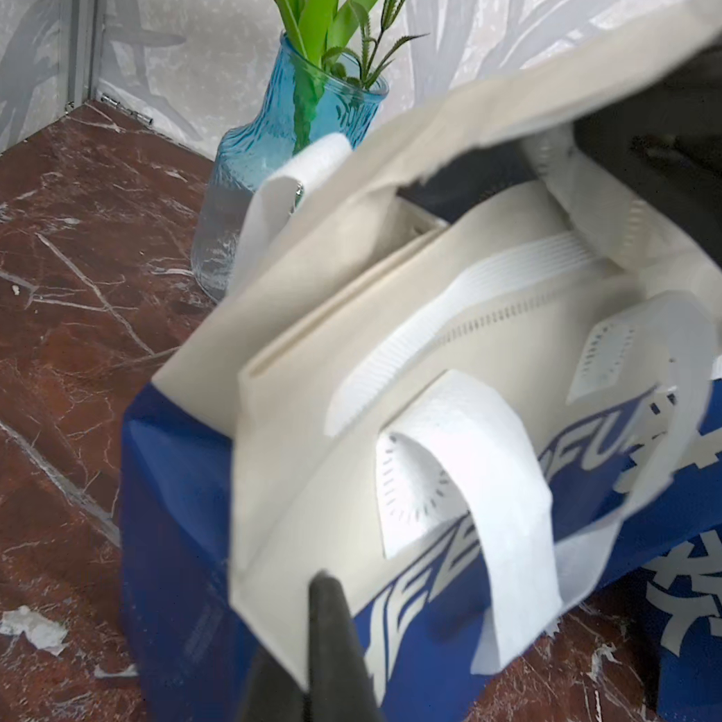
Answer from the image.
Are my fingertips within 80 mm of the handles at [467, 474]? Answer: yes
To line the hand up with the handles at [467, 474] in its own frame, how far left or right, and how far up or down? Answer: 32 mm right and 23 mm up
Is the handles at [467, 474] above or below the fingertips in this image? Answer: above
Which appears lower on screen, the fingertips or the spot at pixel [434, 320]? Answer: the fingertips
